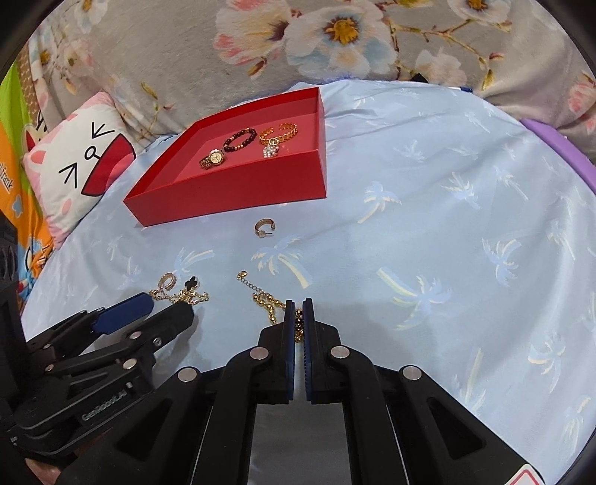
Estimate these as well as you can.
[request] Which of point (x=300, y=280) or point (x=379, y=135) is the shorter distance from the camera?
[reply] Point (x=300, y=280)
[request] Distance, point (x=351, y=331) to point (x=300, y=280)? I need it in meters.
[reply] Roughly 0.050 m
[request] Tell me by how much point (x=123, y=115) is farther from the camera than point (x=176, y=293). I need it in meters.
[reply] Roughly 0.283 m
[request] Is it the case that point (x=110, y=330) lies farther from the camera than point (x=137, y=104)?
[reply] No
[request] What is the direct line distance between point (x=123, y=115) and point (x=137, y=104)? I need it in meters.
[reply] Roughly 0.096 m
[request] How long would a straight line from point (x=110, y=330) to point (x=176, y=293) be? I need it in meters.
[reply] Roughly 0.067 m
